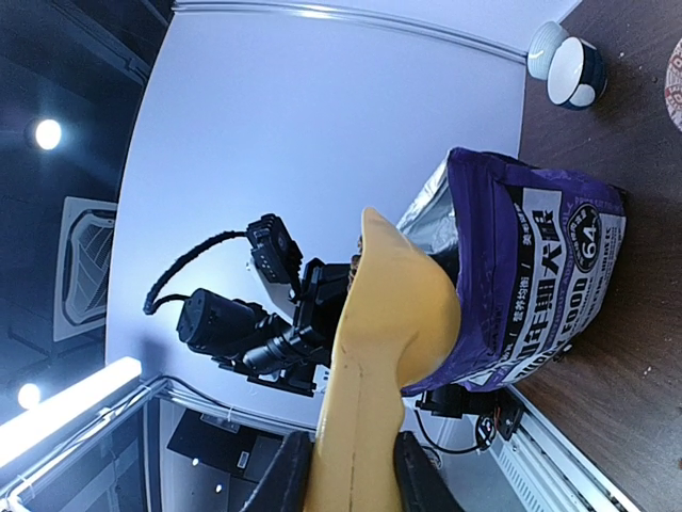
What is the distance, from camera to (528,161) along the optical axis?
2.184 feet

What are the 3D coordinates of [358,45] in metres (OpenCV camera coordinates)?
(0.029, -0.494, 0.764)

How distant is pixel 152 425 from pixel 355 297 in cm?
418.4

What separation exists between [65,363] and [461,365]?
2.835 m

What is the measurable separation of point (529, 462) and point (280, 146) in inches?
30.22

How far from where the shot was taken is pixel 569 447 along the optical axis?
35.0 cm

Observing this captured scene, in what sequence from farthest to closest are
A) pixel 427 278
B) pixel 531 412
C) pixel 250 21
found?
pixel 250 21
pixel 531 412
pixel 427 278

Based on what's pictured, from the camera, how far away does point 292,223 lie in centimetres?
78.4

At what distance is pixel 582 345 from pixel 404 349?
41.3cm

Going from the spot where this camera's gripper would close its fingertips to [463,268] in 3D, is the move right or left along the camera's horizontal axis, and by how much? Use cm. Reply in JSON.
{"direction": "right", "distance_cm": 7.7}

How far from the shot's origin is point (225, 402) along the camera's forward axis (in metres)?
0.812

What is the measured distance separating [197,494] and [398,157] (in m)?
5.558

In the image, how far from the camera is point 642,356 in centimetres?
27.9

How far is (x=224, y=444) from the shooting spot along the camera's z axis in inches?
33.81

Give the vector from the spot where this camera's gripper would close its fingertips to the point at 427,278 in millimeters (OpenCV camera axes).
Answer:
(28, -45, 40)

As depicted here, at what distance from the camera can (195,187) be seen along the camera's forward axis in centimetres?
78.2

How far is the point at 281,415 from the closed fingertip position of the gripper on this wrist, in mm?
811

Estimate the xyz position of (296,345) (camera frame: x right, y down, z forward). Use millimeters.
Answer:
(-41, 75, 288)

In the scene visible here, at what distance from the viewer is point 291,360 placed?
335 millimetres

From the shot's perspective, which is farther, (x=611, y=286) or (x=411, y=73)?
(x=411, y=73)

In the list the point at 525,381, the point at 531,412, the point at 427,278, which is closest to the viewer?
the point at 427,278

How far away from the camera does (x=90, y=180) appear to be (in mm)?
2092

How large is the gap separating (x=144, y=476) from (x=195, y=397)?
3815 mm

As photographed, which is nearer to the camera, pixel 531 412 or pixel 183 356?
pixel 531 412

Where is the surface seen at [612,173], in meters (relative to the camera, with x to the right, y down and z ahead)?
(0.353, -0.106, 0.384)

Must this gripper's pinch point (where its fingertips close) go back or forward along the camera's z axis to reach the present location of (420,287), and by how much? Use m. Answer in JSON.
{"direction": "forward", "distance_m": 0.036}

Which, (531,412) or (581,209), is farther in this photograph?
(531,412)
